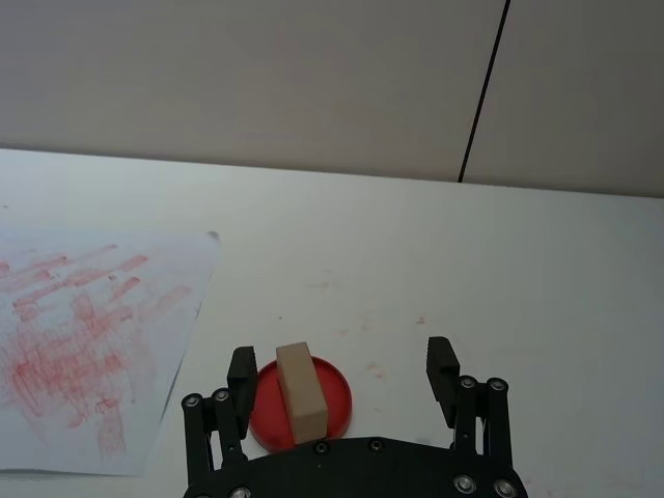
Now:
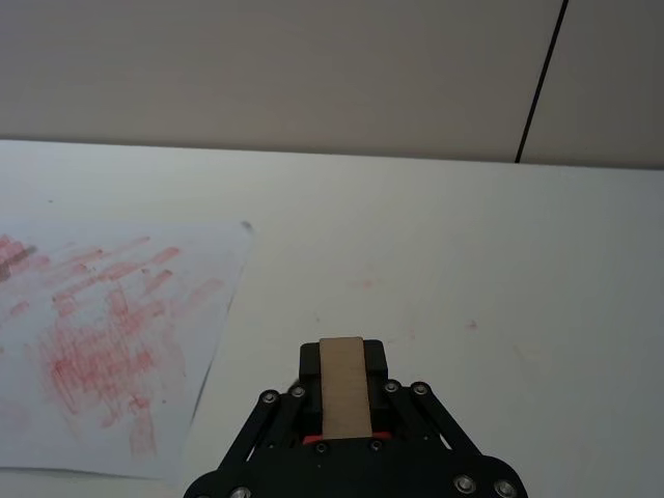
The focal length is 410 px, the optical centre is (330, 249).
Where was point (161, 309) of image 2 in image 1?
[128, 314]
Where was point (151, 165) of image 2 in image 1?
[117, 176]
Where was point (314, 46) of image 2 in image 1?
[282, 70]
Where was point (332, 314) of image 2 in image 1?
[297, 318]
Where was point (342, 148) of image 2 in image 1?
[306, 166]
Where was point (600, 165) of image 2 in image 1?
[535, 189]
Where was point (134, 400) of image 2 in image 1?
[102, 401]
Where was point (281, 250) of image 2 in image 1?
[248, 259]
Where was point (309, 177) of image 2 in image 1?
[274, 192]
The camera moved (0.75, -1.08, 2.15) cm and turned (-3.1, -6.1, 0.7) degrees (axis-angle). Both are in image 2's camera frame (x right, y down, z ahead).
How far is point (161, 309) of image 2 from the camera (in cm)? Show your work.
Same point in image 1: (128, 314)
Lens distortion: small
Without the rotation = (128, 314) rotated by (3.1, 6.1, -0.7) degrees = (182, 291)
Parallax in x = 182 − 161 = 21 px
Pixels from centre = 182 − 330 = -148 px
Depth = (focal length × move right − pixels from centre × move ahead) ÷ parallax = (410 × 0.75 − (-148) × 2.15) ÷ 21 = (307.5 − (-318.2)) ÷ 21 = 625.7 ÷ 21 = 29.8 cm
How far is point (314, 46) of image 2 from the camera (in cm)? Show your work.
Same point in image 1: (282, 70)
Lens distortion: small
Without the rotation = (282, 70) rotated by (3.1, 6.1, -0.7) degrees = (323, 45)
Parallax in x = 323 − 314 = 9 px, too small to triangulate
Estimated depth ≈ 37.5 cm
